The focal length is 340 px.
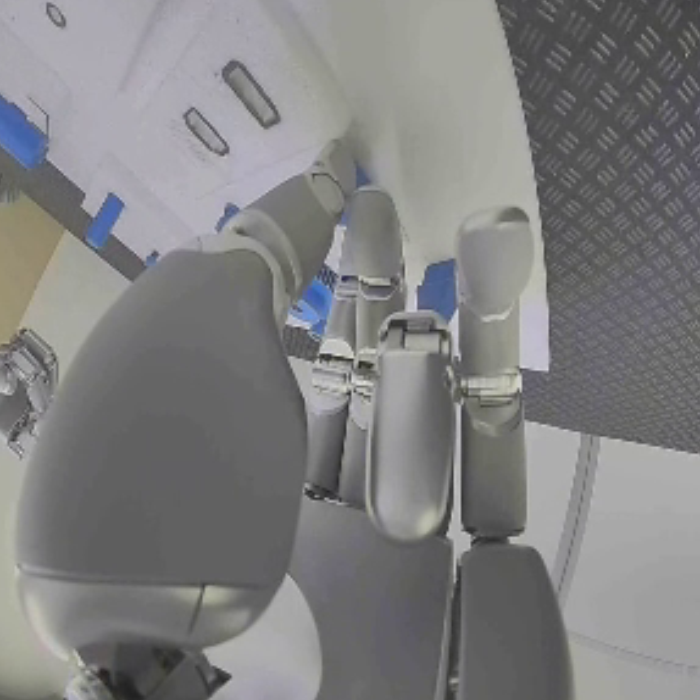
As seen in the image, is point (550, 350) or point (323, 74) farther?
point (550, 350)

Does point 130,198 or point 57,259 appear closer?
point 130,198

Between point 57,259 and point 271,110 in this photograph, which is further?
point 57,259

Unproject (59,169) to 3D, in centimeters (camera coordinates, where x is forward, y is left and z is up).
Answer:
(23.1, 29.9, 14.9)

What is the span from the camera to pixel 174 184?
0.568 feet

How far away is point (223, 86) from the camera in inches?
3.74

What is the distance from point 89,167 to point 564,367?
1.239ft

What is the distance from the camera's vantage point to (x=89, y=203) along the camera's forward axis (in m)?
0.236

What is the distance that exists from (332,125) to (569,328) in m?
0.147

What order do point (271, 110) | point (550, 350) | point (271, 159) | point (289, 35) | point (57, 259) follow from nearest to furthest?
point (289, 35)
point (271, 110)
point (271, 159)
point (550, 350)
point (57, 259)

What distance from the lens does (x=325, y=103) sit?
93 mm

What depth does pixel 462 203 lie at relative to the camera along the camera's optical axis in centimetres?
11.8

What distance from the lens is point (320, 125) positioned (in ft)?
0.331

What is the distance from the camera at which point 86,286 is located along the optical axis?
1.028 m

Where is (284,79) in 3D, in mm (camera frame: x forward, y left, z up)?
(88, 18, 69)

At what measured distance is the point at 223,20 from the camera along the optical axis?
0.239 ft

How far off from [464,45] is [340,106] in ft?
0.140

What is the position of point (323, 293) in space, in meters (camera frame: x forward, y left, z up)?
(0.199, 0.016, 0.027)

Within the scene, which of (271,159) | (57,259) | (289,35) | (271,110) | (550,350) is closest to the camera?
(289,35)

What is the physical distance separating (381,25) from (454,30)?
20 mm

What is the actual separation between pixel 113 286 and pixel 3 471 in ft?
2.567

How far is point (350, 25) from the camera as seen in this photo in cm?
7.5

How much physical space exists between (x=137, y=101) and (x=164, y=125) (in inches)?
0.82
